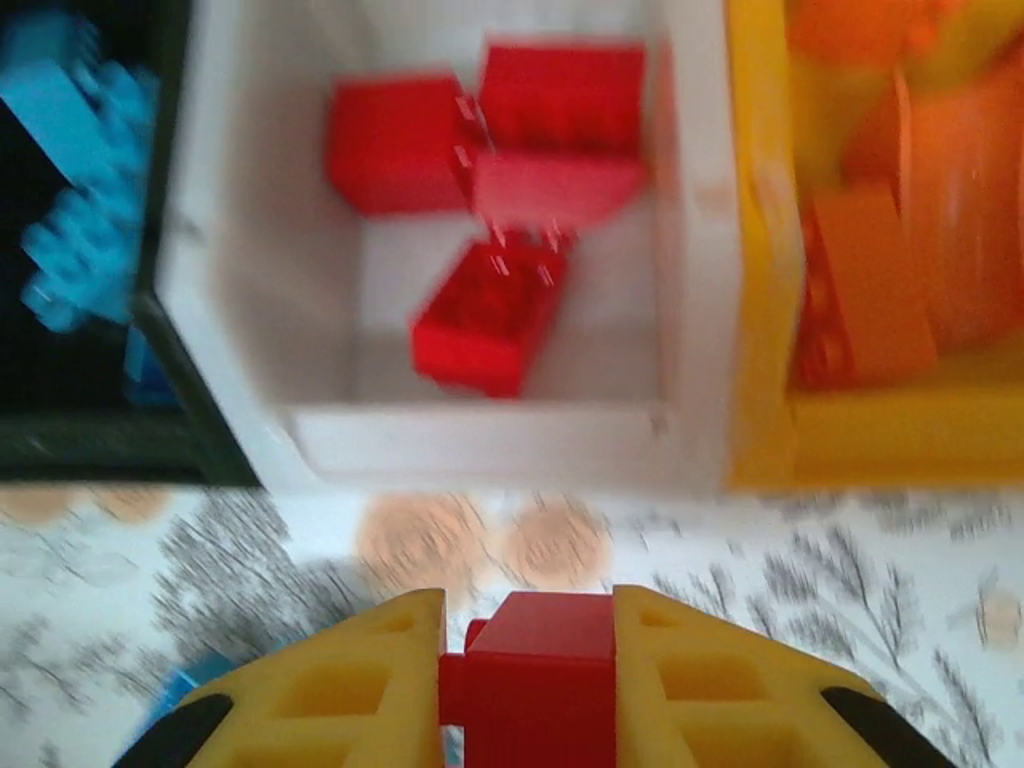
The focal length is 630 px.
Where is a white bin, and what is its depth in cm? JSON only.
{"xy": [290, 295], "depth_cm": 16.7}
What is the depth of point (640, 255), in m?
0.197
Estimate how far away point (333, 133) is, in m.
0.187
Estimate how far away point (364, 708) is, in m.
0.066
